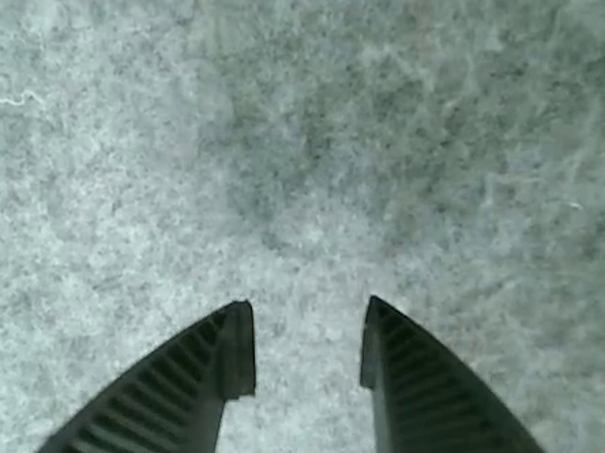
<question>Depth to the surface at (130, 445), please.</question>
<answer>Depth: 9.1 centimetres.</answer>
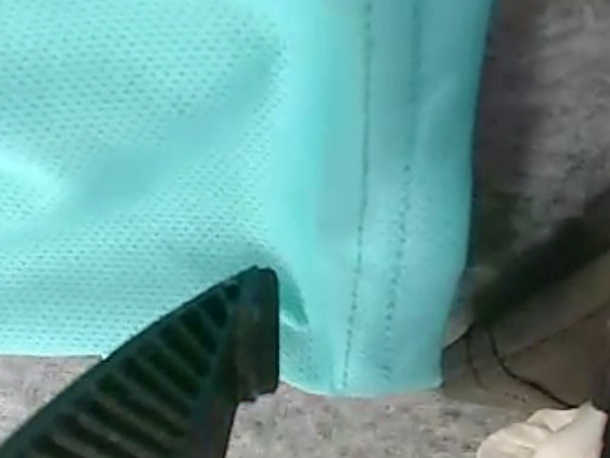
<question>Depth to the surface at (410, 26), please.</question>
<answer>Depth: 10.3 centimetres.</answer>
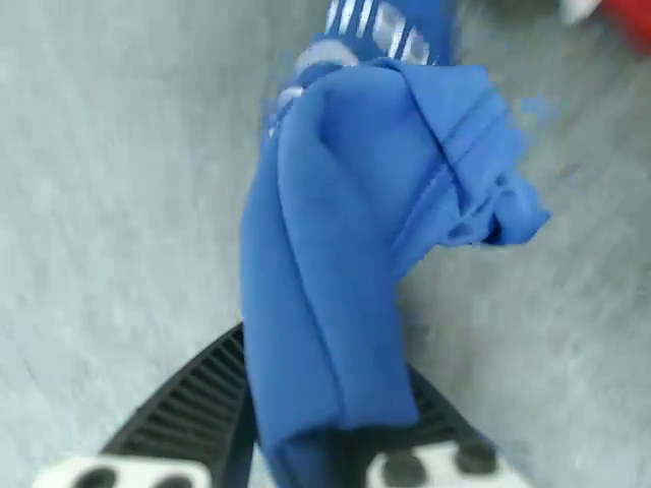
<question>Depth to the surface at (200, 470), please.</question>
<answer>Depth: 7.4 centimetres.</answer>
